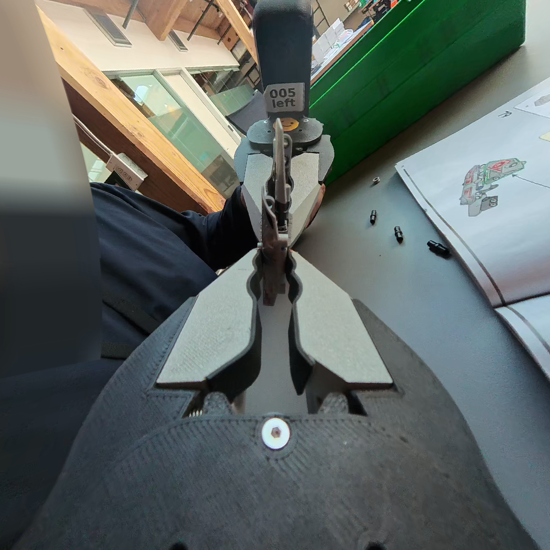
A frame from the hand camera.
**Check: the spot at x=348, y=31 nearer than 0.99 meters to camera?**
No.

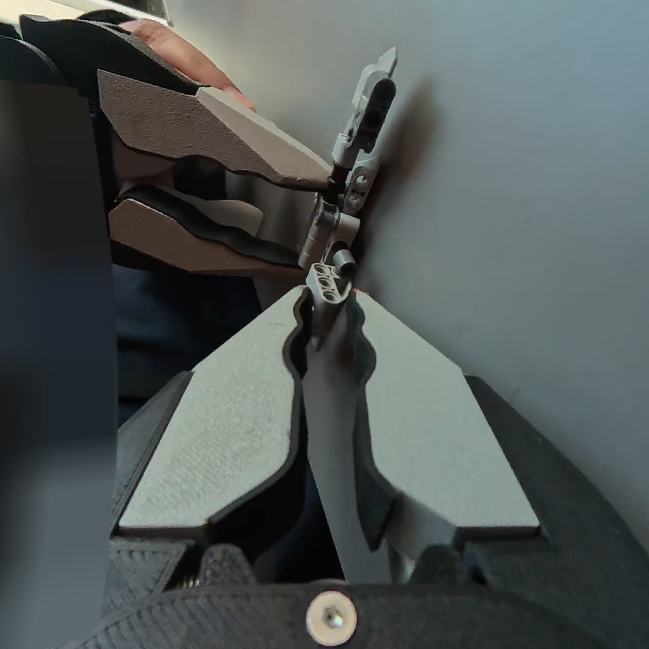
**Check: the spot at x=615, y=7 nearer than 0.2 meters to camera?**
Yes.

